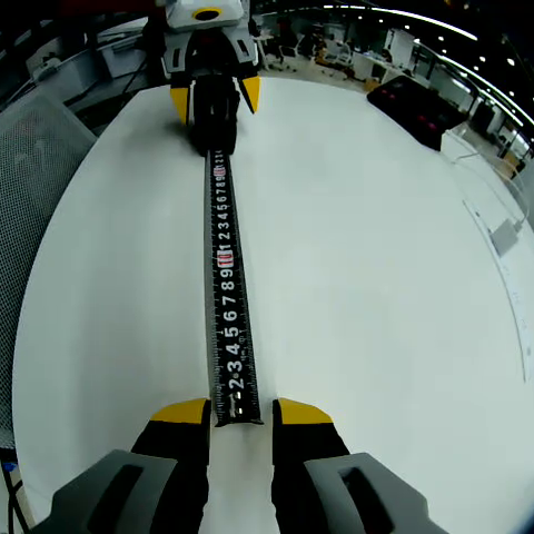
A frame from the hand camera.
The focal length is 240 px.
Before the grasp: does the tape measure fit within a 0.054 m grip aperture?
yes
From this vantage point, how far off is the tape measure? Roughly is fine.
0.12 m
